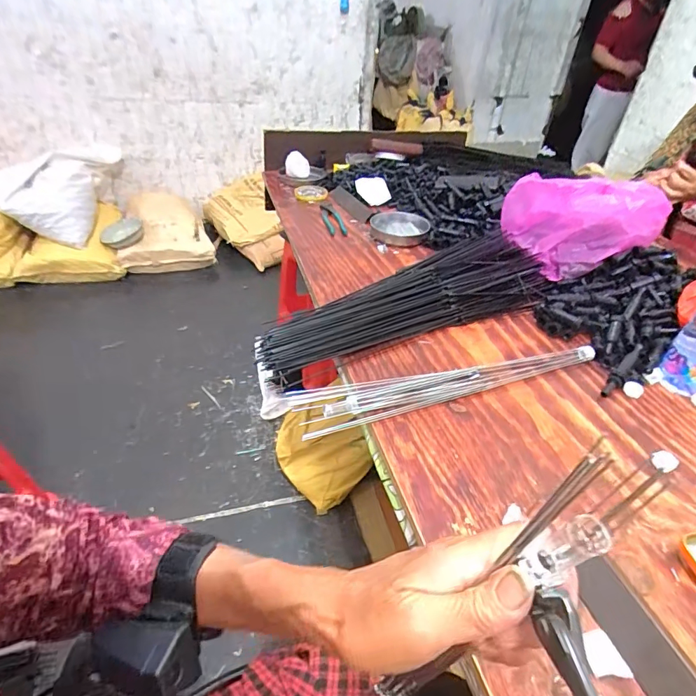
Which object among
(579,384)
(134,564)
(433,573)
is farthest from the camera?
(579,384)

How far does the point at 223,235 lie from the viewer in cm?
235.6

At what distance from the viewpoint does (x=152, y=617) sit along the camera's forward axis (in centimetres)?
27.8

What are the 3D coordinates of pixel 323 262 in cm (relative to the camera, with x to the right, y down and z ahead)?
(-4.7, -16.0, 83.1)

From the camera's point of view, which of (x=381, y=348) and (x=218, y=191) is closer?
(x=381, y=348)

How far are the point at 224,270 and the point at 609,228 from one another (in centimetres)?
186.4

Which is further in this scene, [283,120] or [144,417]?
[283,120]

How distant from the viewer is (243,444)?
141.7 centimetres

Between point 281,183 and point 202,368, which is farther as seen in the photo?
point 202,368

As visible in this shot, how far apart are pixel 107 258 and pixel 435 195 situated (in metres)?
1.619

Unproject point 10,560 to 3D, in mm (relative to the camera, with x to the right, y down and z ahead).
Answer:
(-186, 117, 243)

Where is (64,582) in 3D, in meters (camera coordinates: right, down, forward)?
(-0.177, 0.146, 0.275)

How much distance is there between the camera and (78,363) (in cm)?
169.3

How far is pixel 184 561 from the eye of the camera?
29.3 centimetres

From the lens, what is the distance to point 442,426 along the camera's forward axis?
546mm

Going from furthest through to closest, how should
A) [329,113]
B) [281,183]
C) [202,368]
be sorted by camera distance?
1. [329,113]
2. [202,368]
3. [281,183]

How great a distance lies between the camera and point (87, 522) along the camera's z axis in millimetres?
302

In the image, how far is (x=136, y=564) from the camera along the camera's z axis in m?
0.293

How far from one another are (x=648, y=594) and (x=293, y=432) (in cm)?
107.4

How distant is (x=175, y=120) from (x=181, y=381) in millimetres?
1394

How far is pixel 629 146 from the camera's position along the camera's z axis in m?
1.925

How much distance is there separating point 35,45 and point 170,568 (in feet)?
7.786

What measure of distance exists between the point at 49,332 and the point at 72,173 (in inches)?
27.15
